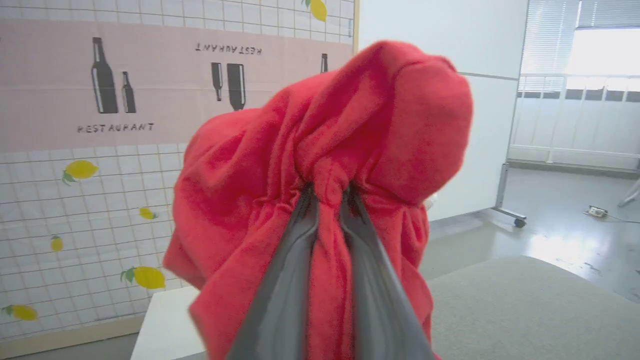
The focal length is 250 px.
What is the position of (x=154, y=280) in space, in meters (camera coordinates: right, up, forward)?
(-0.526, -0.349, 0.764)

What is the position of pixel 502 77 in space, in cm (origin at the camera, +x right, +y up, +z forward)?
(104.0, 53.4, 134.9)

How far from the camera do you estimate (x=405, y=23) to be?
1.05 meters

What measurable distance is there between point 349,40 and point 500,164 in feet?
4.35

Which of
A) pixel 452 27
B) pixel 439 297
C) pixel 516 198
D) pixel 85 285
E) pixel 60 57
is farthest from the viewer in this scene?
pixel 516 198

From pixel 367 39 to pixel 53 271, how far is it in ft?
4.28

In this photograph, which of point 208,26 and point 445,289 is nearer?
point 445,289

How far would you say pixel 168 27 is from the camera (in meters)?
0.62

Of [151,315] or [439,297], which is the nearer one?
[439,297]

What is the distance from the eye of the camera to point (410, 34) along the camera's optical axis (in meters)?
1.07

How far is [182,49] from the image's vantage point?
644mm

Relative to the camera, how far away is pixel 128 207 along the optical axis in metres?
0.69

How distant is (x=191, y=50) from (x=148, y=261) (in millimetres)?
642

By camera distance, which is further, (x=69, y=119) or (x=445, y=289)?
(x=69, y=119)

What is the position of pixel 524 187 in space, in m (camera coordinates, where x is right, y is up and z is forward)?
(1.871, -0.144, 2.165)

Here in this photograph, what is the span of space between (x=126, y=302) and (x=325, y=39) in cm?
105.4

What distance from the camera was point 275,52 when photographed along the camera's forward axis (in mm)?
735

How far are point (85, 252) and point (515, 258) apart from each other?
3.871 ft

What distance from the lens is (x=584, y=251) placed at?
1193 millimetres

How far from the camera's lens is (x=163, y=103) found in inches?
25.95

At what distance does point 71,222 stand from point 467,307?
0.98 metres

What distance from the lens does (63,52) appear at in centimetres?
55.0

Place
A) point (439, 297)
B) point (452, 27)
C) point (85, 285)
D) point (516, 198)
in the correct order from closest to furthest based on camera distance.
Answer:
point (439, 297), point (85, 285), point (452, 27), point (516, 198)
